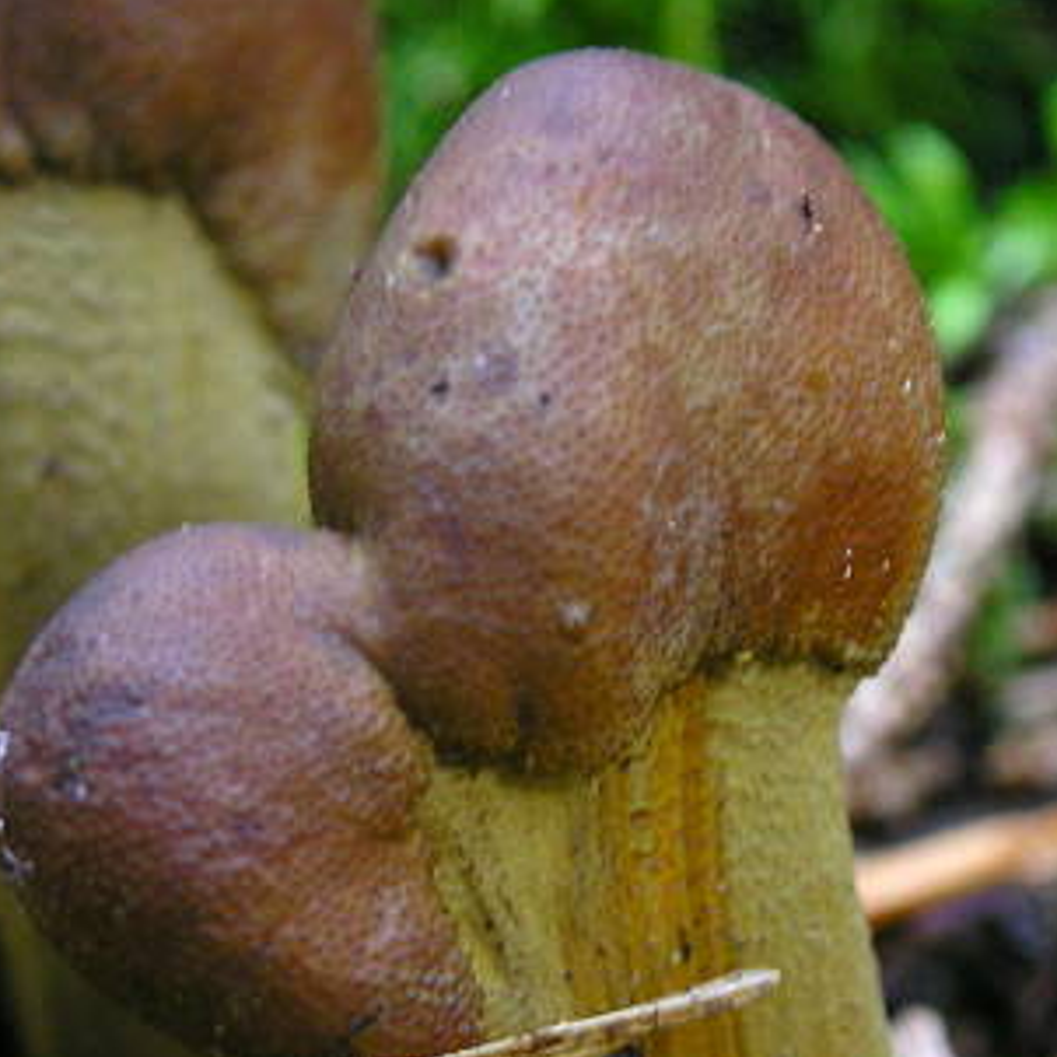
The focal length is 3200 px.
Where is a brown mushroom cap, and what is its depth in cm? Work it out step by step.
Pixel: (628, 407)
Edge pixels: (544, 764), (705, 78)
Size in pixels = √((705 − 544)² + (764 − 78)²) = 705 px
Actual size ≈ 1.9 cm
Distance = focal length × actual size ÷ size in pixels = 3200 × 1.9 ÷ 705 = 8.6 cm
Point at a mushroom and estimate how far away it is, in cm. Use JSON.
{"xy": [558, 796], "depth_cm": 8.9}
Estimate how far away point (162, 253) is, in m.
0.112
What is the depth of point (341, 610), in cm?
8.4
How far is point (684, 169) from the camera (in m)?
0.086
